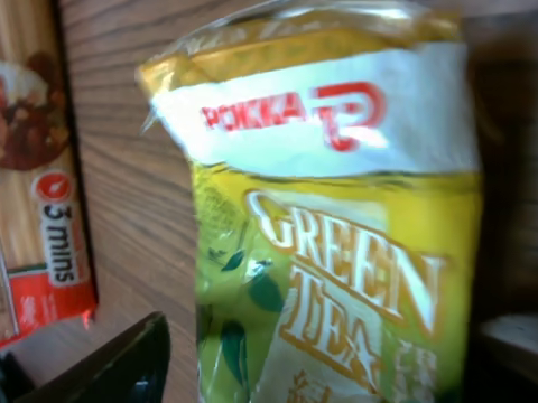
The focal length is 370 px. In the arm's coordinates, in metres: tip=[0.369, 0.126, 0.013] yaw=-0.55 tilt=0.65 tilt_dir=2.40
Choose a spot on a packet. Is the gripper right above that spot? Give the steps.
Packet: pixel (12, 262)
Where the gripper would land: (336, 295)
Offset right in the image ≈ -0.182 m
Offset up in the image ≈ -0.032 m, ignoring height (the point only appears above the landing spot because of the viewpoint)
Image right, in the arm's axes = (cos(yaw), sin(yaw)) = (cos(-0.55), sin(-0.55)) = (0.853, -0.523)
Image up, in the arm's axes = (-sin(yaw), cos(yaw)) = (0.523, 0.853)
Move = offset right × image right + offset up × image up = -0.182 × (0.853, -0.523) + (-0.032) × (0.523, 0.853) = (-0.172, 0.068) m
Goal = tip + move = (0.369, 0.126) + (-0.172, 0.068) = (0.197, 0.194) m
Distance to move = √((-0.172)² + 0.068²) = 0.185 m
Lined up (within 0.02 m)? 0.185 ≥ 0.02, so no
